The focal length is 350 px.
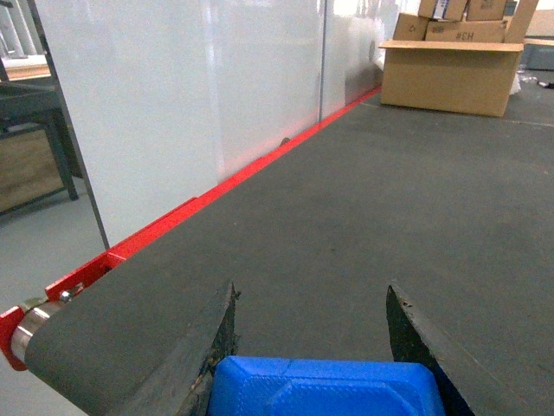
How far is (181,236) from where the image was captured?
1.898 feet

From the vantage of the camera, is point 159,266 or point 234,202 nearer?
point 159,266

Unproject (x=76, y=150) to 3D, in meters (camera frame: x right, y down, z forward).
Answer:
(-0.579, -0.179, 0.965)

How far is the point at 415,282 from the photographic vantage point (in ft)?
1.548

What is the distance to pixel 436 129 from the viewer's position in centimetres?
111.0

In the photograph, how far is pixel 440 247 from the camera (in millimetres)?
545

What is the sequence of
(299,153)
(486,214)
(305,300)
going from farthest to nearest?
(299,153)
(486,214)
(305,300)

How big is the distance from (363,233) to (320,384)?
537mm

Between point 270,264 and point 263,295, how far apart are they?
0.065m

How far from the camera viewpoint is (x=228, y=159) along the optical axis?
31.67 inches

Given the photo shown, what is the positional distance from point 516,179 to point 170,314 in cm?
77.1

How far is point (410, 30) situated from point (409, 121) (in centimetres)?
38.1

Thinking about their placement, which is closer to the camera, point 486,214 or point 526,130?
point 486,214

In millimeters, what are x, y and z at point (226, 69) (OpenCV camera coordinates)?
(-121, -304, 729)

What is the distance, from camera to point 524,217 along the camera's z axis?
62.7 cm

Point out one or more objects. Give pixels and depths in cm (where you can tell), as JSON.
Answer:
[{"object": "cardboard box", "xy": [451, 74]}, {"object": "red strip", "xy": [215, 194], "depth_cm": 72.4}]

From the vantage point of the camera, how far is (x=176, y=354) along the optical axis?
71 mm

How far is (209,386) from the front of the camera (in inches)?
2.62
